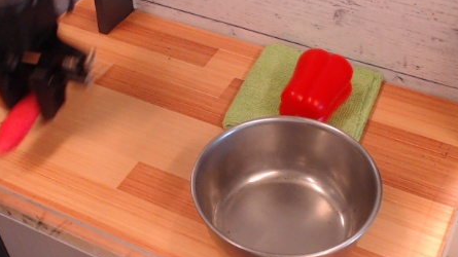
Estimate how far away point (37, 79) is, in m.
0.460
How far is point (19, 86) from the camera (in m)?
0.496
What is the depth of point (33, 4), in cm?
43.6
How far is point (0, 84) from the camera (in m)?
0.476
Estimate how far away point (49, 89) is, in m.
0.464
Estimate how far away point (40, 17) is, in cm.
45.0
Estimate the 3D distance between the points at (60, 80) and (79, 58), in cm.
3.6
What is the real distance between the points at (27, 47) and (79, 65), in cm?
3.8
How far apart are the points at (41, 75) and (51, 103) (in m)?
0.028
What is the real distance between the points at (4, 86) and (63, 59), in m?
0.051
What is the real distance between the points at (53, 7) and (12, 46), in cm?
4.3
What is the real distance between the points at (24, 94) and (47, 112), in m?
0.037
